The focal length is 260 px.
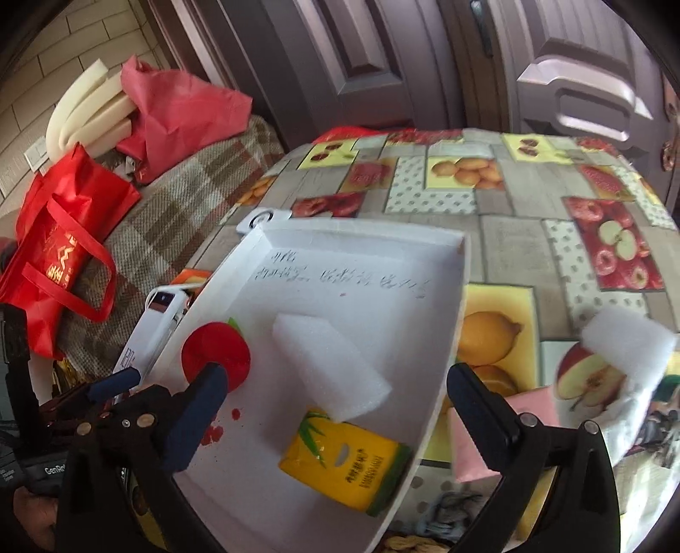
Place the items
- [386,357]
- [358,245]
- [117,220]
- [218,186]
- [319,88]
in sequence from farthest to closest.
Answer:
[319,88] > [218,186] > [117,220] > [358,245] > [386,357]

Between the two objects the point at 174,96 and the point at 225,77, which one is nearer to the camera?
the point at 174,96

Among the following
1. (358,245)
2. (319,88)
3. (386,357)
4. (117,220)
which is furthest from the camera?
(319,88)

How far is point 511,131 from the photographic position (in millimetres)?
440

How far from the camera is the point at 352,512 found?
0.416 ft

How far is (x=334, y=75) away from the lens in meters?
0.604

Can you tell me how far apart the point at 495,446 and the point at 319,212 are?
35.2 cm

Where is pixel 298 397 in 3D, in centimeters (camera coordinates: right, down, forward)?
(-3.2, 8.9, 19.8)

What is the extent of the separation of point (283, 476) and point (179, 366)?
16.2cm

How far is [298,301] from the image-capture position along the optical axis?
0.265 metres

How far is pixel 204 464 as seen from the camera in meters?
0.176

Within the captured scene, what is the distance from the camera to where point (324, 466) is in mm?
134

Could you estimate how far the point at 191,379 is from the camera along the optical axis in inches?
7.54

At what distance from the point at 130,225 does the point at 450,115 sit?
2.661 ft

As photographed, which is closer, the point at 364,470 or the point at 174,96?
the point at 364,470

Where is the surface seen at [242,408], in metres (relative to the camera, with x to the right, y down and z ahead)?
(-0.085, 0.107, 0.205)

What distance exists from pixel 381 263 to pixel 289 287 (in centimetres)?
10.3

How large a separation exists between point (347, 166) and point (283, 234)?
8.22 inches

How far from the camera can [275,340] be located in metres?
0.242

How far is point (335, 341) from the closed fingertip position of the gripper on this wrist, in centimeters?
9.3

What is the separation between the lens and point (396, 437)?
15.6 cm

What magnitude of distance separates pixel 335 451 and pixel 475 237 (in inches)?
9.67

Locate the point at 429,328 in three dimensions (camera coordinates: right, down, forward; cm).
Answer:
(7.5, 3.3, 20.2)

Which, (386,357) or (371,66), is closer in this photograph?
(386,357)

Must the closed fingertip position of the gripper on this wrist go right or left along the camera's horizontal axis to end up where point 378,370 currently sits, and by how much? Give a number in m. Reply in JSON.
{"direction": "right", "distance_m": 0.030}

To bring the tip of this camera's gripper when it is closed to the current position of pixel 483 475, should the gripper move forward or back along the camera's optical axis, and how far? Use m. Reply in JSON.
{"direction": "back", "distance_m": 0.024}

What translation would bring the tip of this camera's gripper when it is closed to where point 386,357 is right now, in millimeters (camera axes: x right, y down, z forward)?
(38, 19, 70)
